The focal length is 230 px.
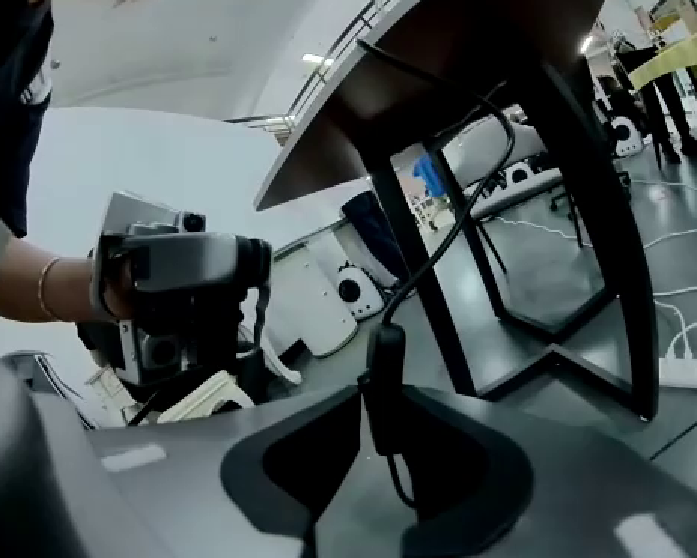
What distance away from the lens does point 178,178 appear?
157.6cm

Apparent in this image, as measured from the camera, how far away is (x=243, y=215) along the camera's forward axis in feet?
6.118

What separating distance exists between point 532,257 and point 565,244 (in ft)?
0.653

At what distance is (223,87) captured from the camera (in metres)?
4.231

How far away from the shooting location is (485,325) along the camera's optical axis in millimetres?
826

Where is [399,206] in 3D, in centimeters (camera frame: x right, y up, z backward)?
(9.7, 14.0, -42.0)

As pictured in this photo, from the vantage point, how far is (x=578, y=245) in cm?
77.5

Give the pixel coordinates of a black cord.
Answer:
[440, 250]

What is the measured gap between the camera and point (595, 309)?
0.457m

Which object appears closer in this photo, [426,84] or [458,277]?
[426,84]

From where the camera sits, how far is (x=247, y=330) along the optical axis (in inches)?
49.53

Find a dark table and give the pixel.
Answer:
(511, 3)

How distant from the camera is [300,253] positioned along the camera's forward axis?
1441mm

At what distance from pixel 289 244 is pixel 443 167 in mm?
991

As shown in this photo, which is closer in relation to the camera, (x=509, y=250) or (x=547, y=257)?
(x=547, y=257)

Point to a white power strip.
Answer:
[693,372]

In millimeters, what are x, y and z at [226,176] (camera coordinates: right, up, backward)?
(-1093, 886, -1835)

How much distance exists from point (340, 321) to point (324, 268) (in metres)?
0.495

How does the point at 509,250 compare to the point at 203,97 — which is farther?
the point at 203,97

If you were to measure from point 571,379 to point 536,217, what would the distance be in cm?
157.4
